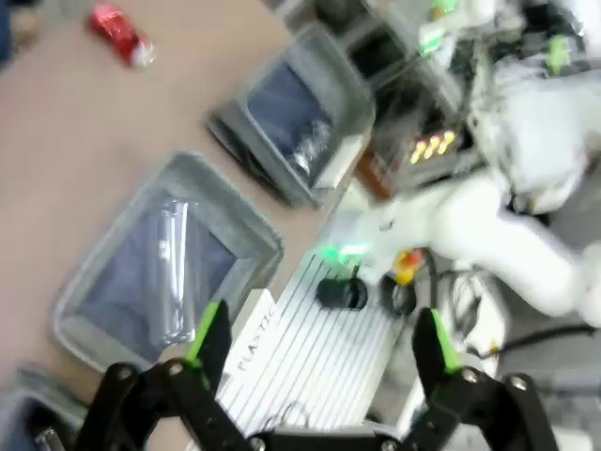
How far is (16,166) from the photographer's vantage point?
13.57 inches

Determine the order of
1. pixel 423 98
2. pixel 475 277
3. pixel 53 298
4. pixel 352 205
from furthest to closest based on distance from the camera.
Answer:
pixel 423 98 > pixel 475 277 > pixel 352 205 > pixel 53 298

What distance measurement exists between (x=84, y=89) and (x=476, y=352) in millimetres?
1380

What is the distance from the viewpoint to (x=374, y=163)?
208.7 cm

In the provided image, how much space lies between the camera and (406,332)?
100.8 cm

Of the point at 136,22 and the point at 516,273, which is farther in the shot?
the point at 516,273

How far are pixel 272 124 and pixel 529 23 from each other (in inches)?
18.65

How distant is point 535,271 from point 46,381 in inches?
30.31

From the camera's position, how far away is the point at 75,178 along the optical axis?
0.401 meters

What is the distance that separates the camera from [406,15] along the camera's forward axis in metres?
1.474

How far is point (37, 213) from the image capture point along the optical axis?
361 mm

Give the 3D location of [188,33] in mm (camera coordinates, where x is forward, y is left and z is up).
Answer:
(534, 208, 364)

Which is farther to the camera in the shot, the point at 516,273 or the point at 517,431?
the point at 516,273

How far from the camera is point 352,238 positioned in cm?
81.9

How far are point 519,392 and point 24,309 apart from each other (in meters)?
0.498

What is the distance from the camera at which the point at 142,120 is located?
1.547 ft

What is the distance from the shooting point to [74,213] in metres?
0.396

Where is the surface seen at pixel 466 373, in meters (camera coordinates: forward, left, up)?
(0.094, -0.053, -0.046)

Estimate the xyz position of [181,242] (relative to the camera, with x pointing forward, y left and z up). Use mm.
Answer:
(485, 176, -19)

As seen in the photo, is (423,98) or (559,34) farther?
(423,98)

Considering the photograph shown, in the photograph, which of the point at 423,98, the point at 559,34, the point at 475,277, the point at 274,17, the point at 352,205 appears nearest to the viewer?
the point at 559,34

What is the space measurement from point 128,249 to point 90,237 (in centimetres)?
5.7

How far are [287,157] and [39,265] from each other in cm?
46.2
